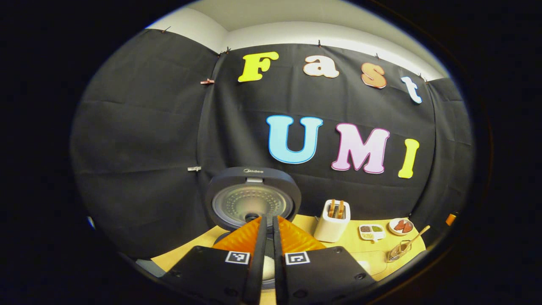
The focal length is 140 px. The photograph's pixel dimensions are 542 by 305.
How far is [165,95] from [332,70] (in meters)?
1.104

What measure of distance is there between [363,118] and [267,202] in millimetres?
765

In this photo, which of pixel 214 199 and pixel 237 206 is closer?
pixel 214 199

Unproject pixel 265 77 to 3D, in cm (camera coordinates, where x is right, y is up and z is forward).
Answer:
(-5.0, 64.5, 84.1)

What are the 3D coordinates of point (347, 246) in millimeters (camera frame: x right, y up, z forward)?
(346, -477, 409)

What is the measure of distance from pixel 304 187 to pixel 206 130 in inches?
31.92

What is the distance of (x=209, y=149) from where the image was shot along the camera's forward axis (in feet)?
2.975

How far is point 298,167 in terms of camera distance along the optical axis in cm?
77.5

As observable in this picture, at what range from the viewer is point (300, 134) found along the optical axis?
2.563 ft

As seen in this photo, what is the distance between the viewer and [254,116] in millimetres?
857

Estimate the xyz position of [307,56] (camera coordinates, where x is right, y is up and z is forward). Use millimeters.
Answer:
(269, 858, 744)

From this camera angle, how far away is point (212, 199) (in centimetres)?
28.5

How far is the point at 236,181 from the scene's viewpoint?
254 millimetres

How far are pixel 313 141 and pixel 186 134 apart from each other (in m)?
0.821

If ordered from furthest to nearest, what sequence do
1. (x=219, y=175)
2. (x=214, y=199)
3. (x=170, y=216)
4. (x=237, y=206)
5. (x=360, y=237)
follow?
(x=170, y=216), (x=360, y=237), (x=237, y=206), (x=214, y=199), (x=219, y=175)

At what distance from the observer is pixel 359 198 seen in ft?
2.176

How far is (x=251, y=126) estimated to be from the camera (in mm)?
861

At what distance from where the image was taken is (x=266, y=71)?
84.1 centimetres

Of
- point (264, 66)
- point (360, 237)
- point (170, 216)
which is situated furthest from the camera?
point (264, 66)

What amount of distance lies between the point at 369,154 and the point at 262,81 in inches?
35.67

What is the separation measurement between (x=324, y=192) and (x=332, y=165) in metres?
0.187

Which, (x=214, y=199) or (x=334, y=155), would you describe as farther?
(x=334, y=155)
